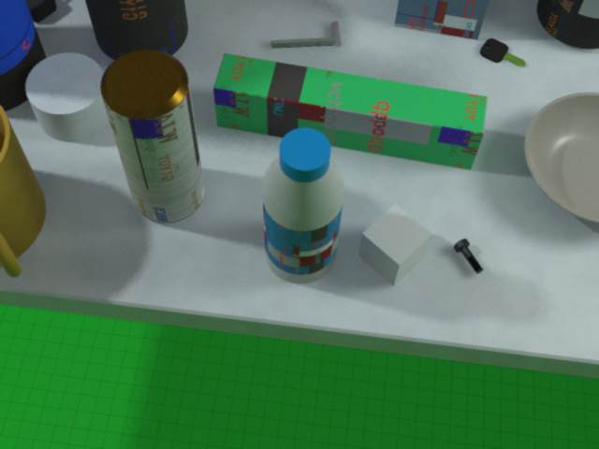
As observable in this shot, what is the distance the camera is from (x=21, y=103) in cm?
66.4

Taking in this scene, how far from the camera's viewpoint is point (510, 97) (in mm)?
677

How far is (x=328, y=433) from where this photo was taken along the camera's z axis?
1.334 meters

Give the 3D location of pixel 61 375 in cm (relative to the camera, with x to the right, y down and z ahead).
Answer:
(-38.5, 24.4, 137.2)

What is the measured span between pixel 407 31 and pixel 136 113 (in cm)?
29.6

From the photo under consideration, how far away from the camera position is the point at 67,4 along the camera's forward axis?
28.19 inches

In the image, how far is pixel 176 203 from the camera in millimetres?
591

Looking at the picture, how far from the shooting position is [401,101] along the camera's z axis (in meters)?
0.613

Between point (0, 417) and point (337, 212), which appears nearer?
point (337, 212)

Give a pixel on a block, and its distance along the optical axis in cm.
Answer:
[394, 244], 57.2 cm

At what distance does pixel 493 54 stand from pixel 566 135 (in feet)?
0.309

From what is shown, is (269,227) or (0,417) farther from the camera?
(0,417)

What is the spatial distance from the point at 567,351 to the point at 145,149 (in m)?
0.311

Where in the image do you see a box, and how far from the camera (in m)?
[350,110], 0.608 m

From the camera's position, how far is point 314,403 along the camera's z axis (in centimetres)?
135.7

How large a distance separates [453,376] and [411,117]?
0.859 meters

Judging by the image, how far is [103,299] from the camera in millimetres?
586

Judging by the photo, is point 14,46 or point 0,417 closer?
point 14,46

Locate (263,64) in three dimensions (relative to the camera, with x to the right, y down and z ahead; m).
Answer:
(-0.027, -0.119, 0.628)
